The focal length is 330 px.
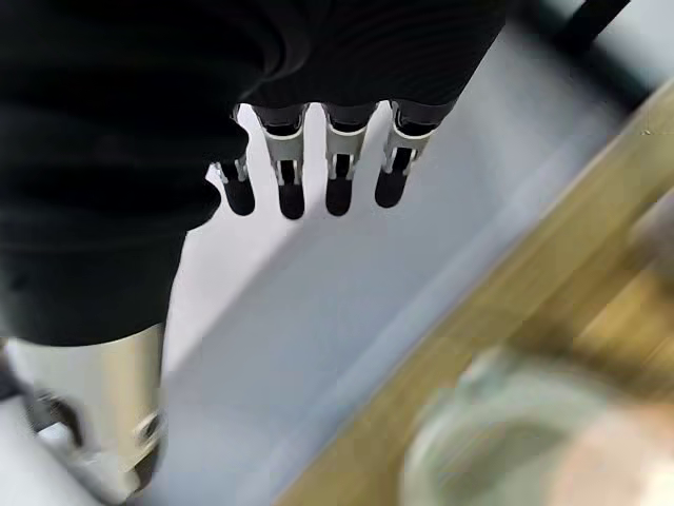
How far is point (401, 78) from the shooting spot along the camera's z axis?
0.08 m

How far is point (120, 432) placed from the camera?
3.29 inches

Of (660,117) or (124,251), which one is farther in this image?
(660,117)

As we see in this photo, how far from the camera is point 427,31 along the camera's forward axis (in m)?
0.06

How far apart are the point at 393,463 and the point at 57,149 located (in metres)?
0.26

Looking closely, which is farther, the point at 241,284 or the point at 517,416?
the point at 241,284

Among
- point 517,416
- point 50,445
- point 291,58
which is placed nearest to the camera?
point 291,58

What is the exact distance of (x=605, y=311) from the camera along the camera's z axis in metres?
0.22

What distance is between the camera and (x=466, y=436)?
0.743 ft

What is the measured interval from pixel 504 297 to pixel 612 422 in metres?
0.10

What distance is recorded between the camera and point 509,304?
0.774 feet

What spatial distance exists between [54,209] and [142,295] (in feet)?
0.08

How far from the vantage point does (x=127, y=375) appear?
0.08 meters

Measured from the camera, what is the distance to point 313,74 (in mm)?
72

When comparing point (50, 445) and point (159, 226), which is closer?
point (159, 226)

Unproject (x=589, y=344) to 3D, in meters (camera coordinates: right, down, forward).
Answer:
(0.179, 0.050, 0.223)

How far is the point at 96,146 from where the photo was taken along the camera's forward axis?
0.158 feet

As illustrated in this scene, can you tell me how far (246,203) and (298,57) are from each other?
11.4cm

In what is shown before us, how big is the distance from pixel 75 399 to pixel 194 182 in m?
0.06

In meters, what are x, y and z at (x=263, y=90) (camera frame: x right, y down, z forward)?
(-0.013, -0.041, 0.077)

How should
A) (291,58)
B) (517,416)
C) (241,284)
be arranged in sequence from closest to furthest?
(291,58) → (517,416) → (241,284)

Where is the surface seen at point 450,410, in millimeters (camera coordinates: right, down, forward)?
(89, 98, 231)
